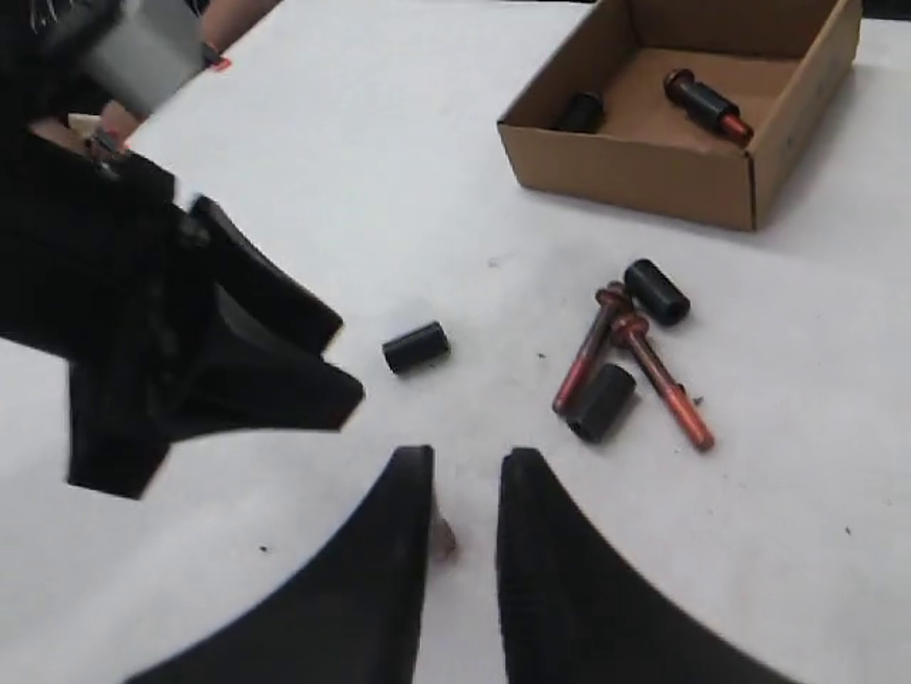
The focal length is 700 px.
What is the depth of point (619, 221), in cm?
40.9
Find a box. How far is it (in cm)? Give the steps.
Location: (669, 158)
Endpoints: (501, 116), (822, 116)
Apparent size = 822 - 501 = 321 px
Real size ≈ 18.0 cm
Distance = focal length × real size / apparent size = 700 × 18.0 / 321 = 39.3 cm
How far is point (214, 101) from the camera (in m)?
0.72
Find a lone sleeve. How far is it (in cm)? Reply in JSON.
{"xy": [578, 110], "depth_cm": 45.1}
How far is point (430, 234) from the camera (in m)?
0.47
